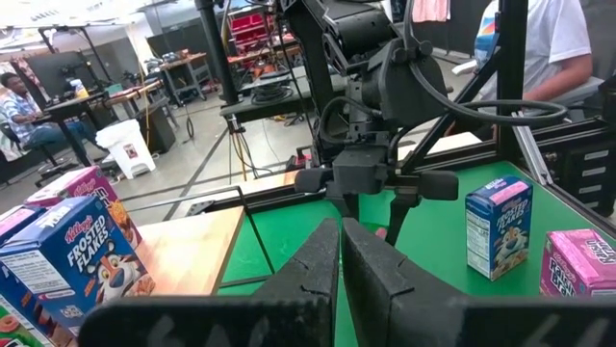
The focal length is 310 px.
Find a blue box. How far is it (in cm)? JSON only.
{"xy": [499, 203], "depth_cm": 36.8}
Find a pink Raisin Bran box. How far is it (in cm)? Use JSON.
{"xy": [578, 266], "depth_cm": 26.8}
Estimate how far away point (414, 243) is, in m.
0.516
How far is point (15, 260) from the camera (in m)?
0.240
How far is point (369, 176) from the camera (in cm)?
29.7
